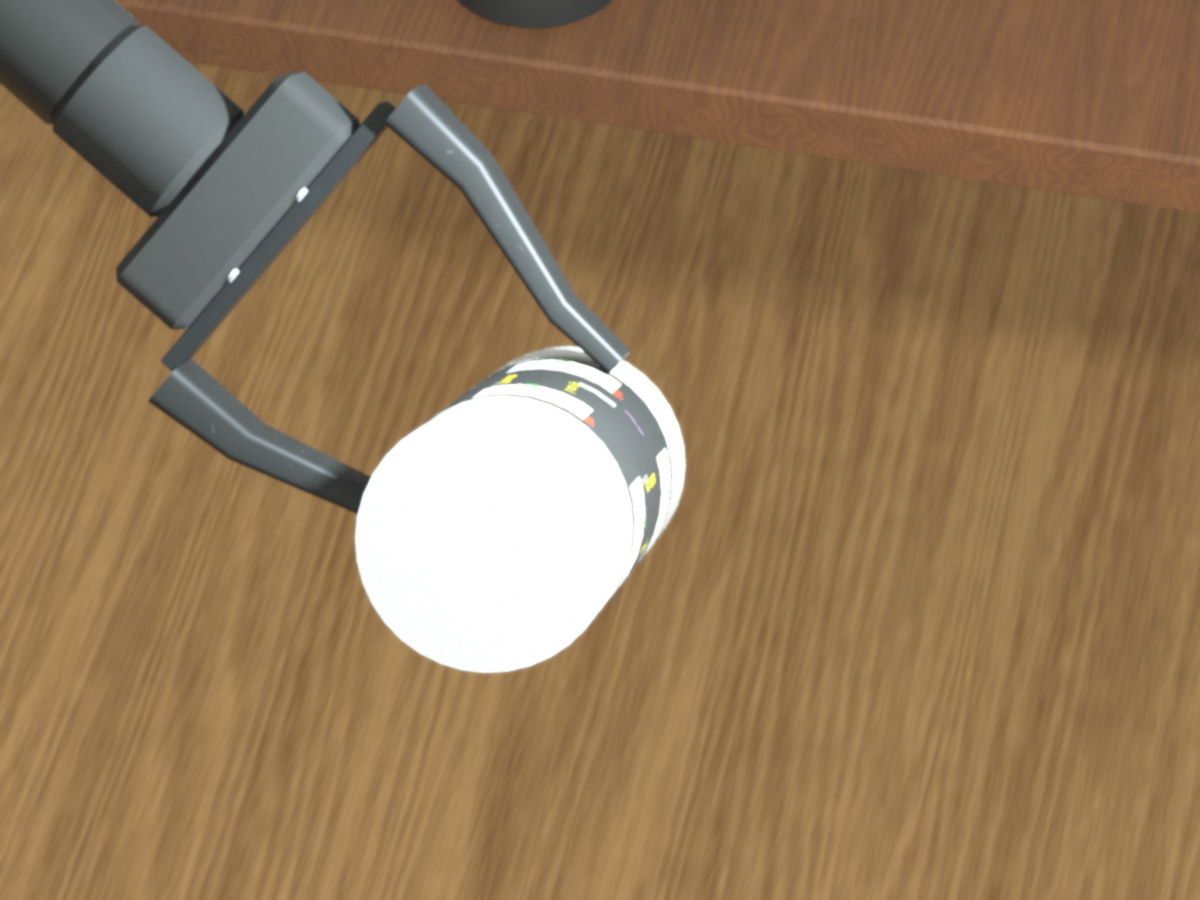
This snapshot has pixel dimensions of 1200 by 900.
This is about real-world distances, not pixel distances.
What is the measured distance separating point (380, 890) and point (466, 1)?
0.875 m

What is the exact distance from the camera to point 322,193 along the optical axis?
62.99 inches

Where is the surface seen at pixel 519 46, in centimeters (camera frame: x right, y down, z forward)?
(-3.3, -16.6, 208.0)

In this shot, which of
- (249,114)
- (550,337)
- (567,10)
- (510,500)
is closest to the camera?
(510,500)

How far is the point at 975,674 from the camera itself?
295.8 cm

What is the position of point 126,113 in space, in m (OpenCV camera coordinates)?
(-0.149, -0.106, 1.589)

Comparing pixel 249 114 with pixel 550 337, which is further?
pixel 550 337

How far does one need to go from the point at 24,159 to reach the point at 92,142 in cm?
168.1

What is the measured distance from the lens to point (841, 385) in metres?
3.122

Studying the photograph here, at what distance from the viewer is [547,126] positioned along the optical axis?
3.284m

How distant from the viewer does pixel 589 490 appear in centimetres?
145.5

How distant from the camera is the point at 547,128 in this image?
129.25 inches

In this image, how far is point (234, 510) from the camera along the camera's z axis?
3048 millimetres

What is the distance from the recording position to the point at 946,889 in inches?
112.09

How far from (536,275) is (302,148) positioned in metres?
0.084

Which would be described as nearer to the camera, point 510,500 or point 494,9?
point 510,500

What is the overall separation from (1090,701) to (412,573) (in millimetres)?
1522

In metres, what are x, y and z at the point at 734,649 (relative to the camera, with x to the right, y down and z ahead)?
(0.079, 0.117, 2.971)

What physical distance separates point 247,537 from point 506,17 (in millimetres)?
995

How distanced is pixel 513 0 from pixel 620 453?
59.5cm

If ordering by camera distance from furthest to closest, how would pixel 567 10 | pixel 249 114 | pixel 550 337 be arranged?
pixel 550 337, pixel 567 10, pixel 249 114

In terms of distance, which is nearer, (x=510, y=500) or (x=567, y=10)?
(x=510, y=500)

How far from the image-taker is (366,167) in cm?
325.7
